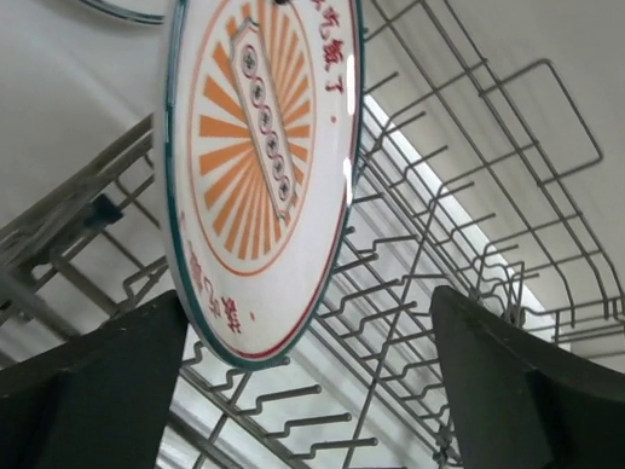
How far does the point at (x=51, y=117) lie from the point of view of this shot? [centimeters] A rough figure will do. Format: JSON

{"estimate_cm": 32}

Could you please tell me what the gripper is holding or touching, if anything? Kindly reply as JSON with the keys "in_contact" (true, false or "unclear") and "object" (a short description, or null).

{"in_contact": "unclear", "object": "a white plate with a dark green rim and an orange sunburst design, seen right beside the left finger"}

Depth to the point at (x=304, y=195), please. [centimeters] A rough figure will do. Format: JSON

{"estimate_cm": 24}

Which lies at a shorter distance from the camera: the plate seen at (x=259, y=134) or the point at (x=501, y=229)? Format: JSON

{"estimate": "plate seen at (x=259, y=134)"}

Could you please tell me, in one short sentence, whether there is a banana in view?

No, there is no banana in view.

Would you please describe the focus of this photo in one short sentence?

The image is somewhat soft overall, and the dark gripper fingers in the foreground are blurry.

